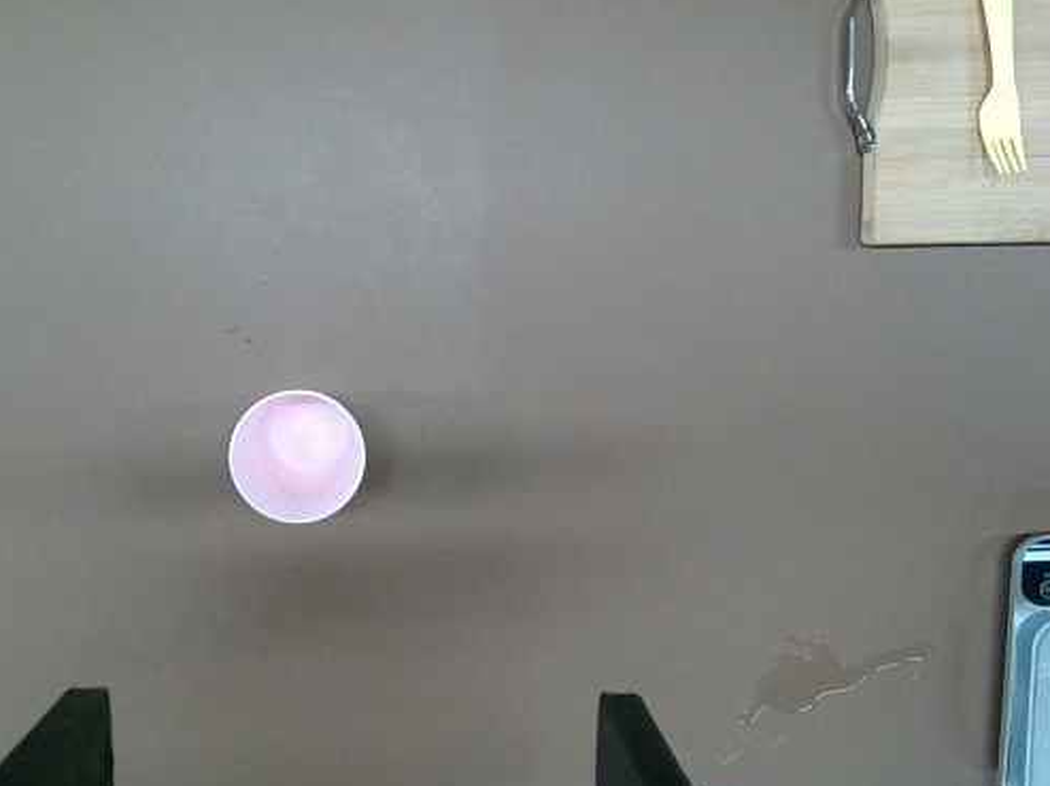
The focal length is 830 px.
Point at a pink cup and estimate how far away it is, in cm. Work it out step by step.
Pixel: (298, 445)
Opposite edges: (228, 457), (364, 457)
Size in the image = 364 - 228 = 136 px
Physical size ≈ 8.2 cm
Depth = focal length · physical size / size in the image = 830 · 8.2 / 136 = 50.0 cm
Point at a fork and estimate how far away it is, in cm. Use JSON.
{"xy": [1002, 115], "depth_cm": 52.1}
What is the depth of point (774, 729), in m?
0.59
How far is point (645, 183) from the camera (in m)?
0.53
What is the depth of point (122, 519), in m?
0.55
